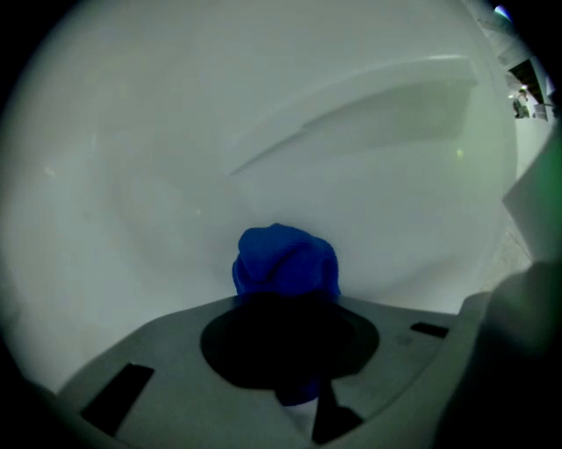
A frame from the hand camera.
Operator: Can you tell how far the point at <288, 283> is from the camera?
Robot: Roughly 92 millimeters.
